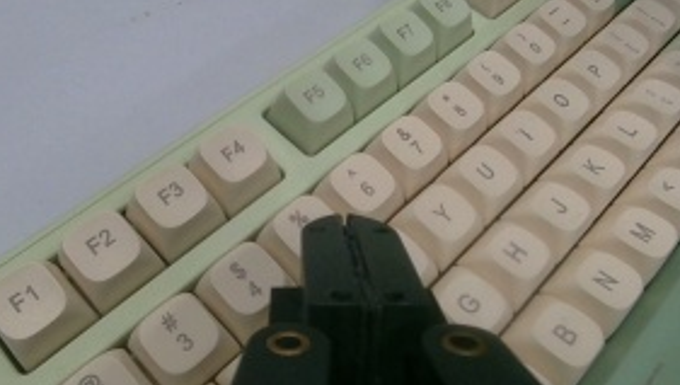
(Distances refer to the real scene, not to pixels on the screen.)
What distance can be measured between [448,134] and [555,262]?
43mm

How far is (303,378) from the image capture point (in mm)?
63

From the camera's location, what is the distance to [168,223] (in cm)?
11.6

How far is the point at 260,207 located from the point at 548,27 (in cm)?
11.1

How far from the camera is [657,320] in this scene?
125mm

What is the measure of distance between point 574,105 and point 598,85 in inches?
0.52

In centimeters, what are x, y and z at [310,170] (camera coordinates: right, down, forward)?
(-0.8, -0.6, 14.0)

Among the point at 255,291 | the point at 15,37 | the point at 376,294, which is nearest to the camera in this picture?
the point at 376,294

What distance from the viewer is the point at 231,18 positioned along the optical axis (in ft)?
0.72

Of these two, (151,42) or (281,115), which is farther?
(151,42)

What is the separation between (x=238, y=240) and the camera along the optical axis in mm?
125

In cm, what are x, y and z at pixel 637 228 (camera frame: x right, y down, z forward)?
(7.4, 0.9, 13.9)

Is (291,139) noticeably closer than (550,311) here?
No

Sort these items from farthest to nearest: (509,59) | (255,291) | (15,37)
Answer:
1. (15,37)
2. (509,59)
3. (255,291)

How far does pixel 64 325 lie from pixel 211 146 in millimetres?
53

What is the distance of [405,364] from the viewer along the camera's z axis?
0.249ft

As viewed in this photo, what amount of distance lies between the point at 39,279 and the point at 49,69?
12.1 cm

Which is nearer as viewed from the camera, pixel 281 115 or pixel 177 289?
pixel 177 289

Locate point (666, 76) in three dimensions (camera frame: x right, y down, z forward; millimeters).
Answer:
(99, -35, 173)

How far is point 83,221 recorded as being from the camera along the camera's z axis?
11.3cm

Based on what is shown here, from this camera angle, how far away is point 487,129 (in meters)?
0.16

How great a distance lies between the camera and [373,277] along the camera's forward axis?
0.269ft
